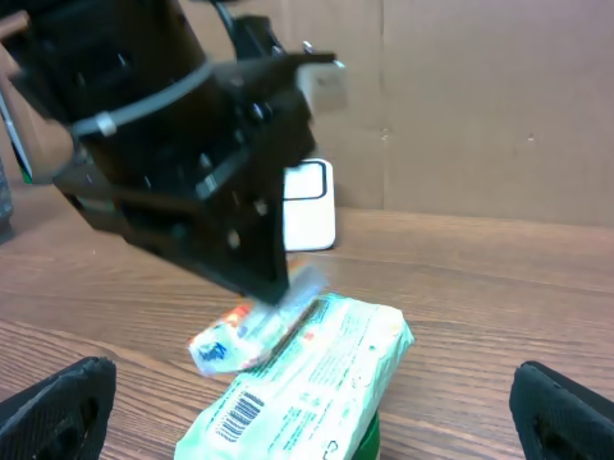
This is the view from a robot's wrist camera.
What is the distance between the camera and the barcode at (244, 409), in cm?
around 18.7 centimeters

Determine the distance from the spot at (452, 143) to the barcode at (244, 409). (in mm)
around 486 millimeters

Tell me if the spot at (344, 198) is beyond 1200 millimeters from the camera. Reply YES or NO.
NO

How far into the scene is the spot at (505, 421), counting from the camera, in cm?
around 29.0 centimeters

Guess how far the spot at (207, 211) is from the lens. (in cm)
around 13.6 centimeters

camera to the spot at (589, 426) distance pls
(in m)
around 0.068 meters

